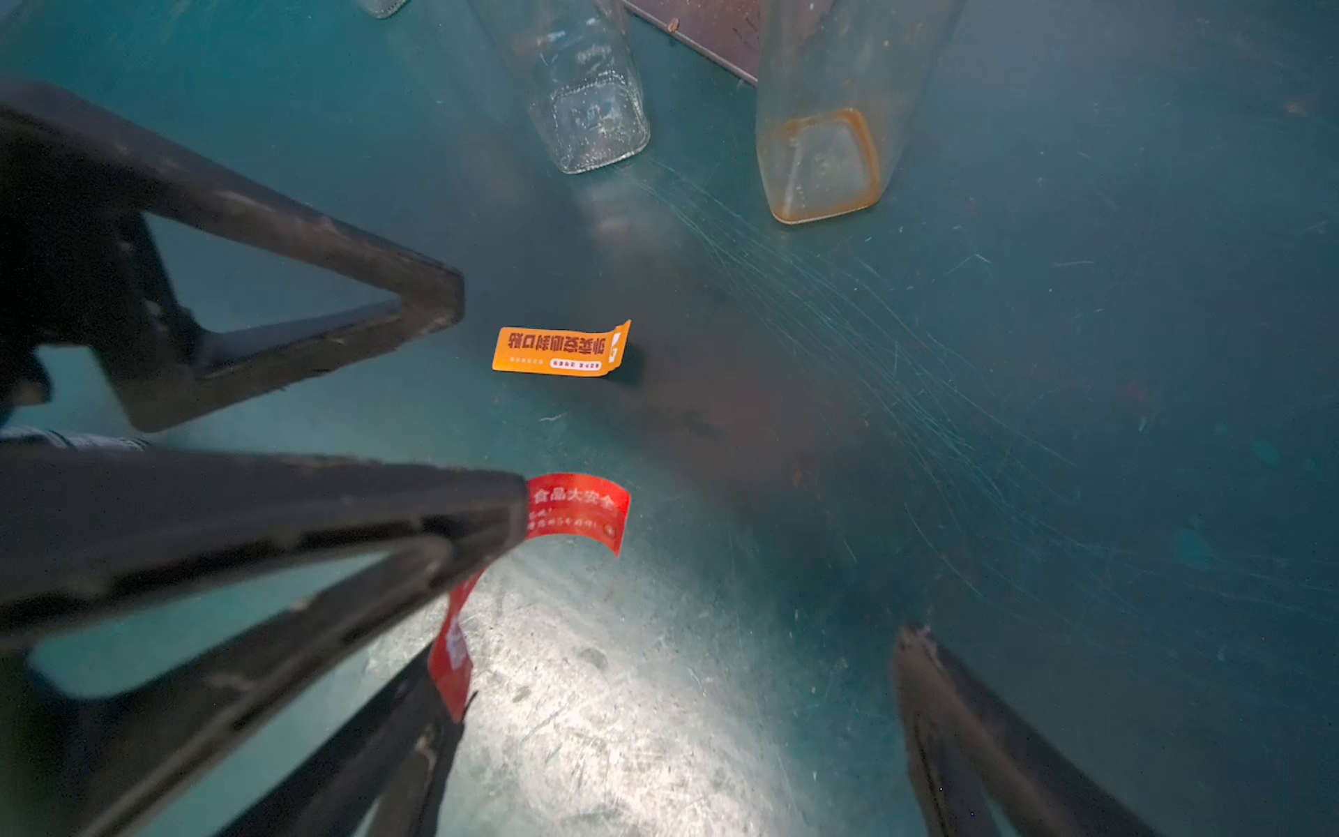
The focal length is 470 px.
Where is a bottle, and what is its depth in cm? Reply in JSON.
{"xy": [560, 42], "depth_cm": 19.4}
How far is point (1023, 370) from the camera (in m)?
0.199
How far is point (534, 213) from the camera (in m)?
0.253
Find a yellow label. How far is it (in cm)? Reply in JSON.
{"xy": [532, 350], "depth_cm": 23.2}
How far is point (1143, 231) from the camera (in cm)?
20.7
